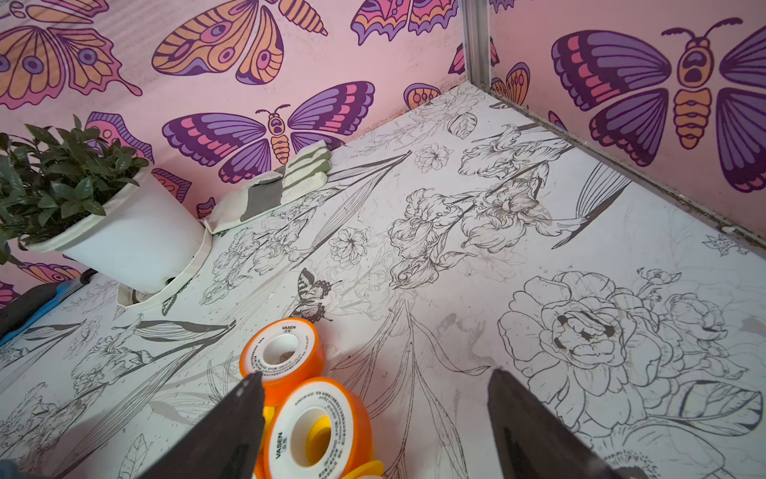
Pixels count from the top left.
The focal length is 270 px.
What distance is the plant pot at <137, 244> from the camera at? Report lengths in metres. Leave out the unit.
0.371

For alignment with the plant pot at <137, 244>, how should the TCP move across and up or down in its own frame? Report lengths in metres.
left: 0.333 / down: 0.089

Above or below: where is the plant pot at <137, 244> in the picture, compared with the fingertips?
above

